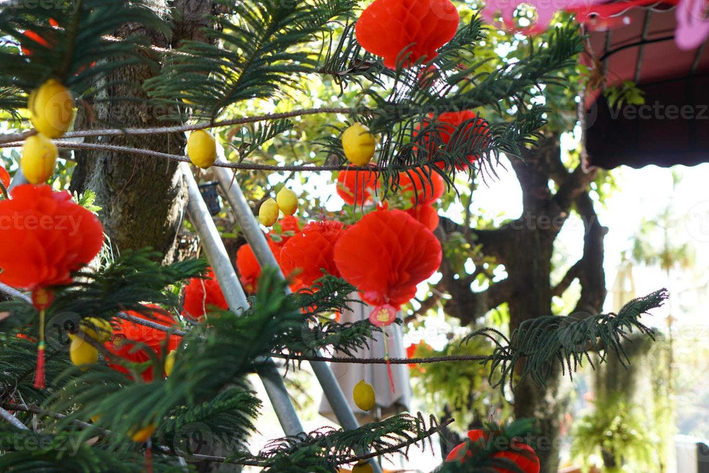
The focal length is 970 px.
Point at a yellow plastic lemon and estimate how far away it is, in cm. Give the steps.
Position in the image: (51, 108)
Edges: (49, 78), (53, 137)
Span in pixels = sqrt((53 - 49)^2 + (137 - 78)^2) = 59 px
Physical span ≈ 9.8 cm
Depth = focal length * physical span / span in pixels = 970 * 9.8 / 59 = 161.1 cm
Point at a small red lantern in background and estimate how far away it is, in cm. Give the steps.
Position in the image: (387, 257)
Edges: (334, 261), (441, 251)
Span in pixels = sqrt((441 - 334)^2 + (261 - 251)^2) = 107 px
Physical span ≈ 23.6 cm
Depth = focal length * physical span / span in pixels = 970 * 23.6 / 107 = 213.9 cm
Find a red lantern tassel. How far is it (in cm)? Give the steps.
Position in the image: (40, 356)
Edges: (39, 388), (42, 309)
Span in pixels = sqrt((42 - 39)^2 + (388 - 309)^2) = 79 px
Physical span ≈ 14.2 cm
Depth = focal length * physical span / span in pixels = 970 * 14.2 / 79 = 174.4 cm
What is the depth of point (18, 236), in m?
1.72
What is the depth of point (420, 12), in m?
2.12
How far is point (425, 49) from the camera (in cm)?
215.0
